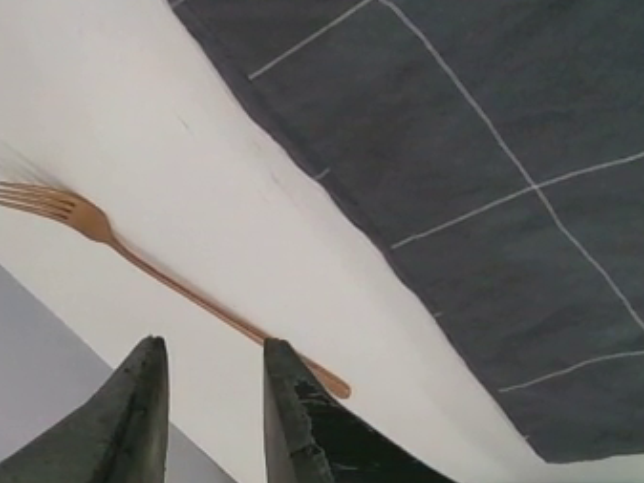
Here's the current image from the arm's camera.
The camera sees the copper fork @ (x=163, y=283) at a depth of 389 millimeters.
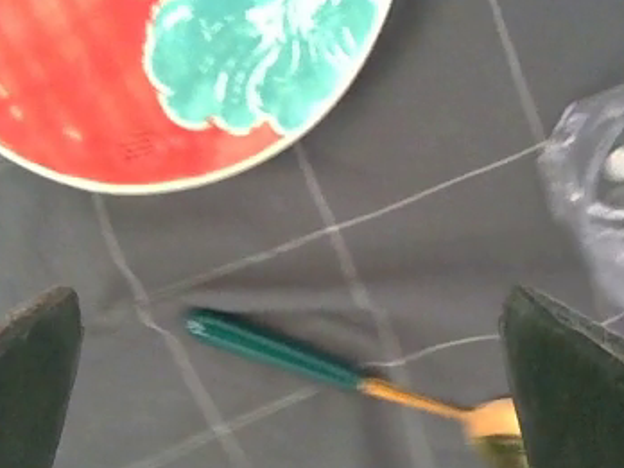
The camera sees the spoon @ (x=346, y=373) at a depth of 328 millimeters.
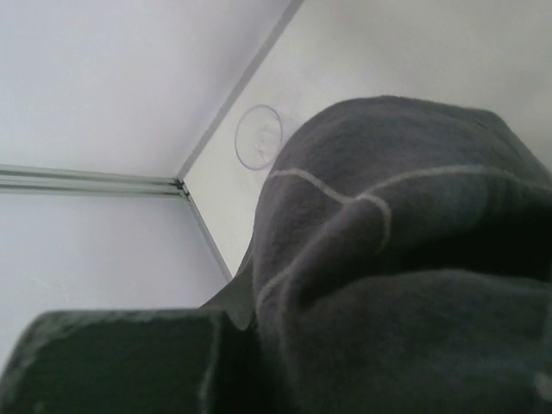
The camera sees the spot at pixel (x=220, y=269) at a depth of 659 millimeters.
